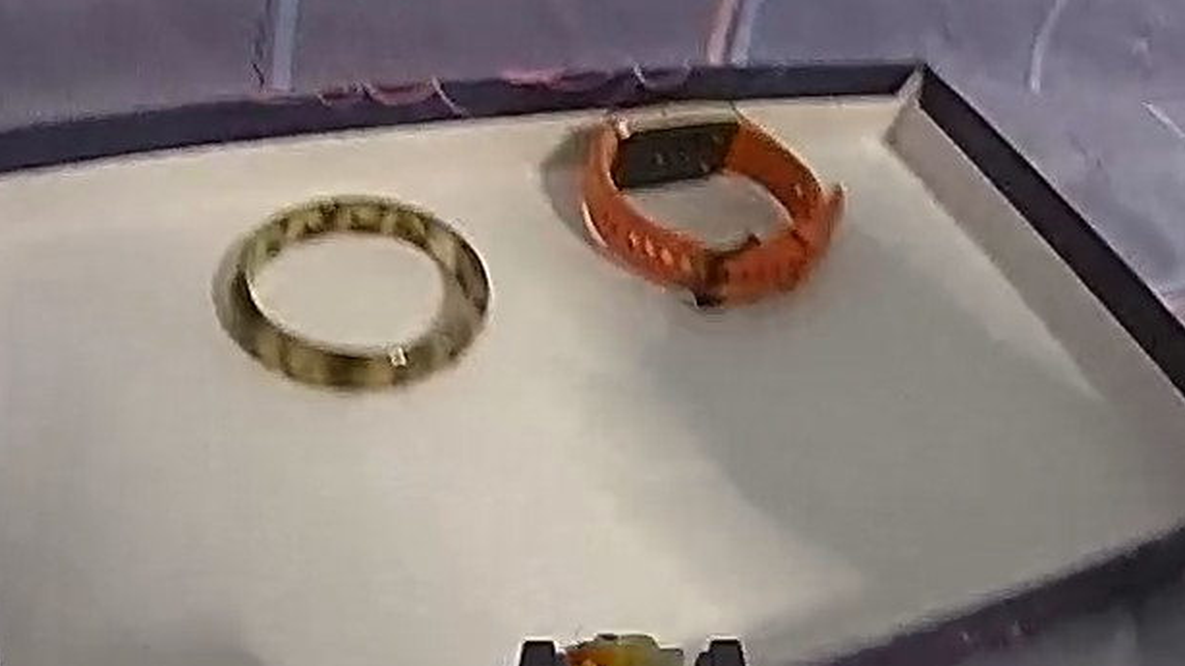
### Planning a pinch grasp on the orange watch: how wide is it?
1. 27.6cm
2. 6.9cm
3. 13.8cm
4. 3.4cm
2

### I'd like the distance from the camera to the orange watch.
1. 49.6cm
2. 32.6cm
2

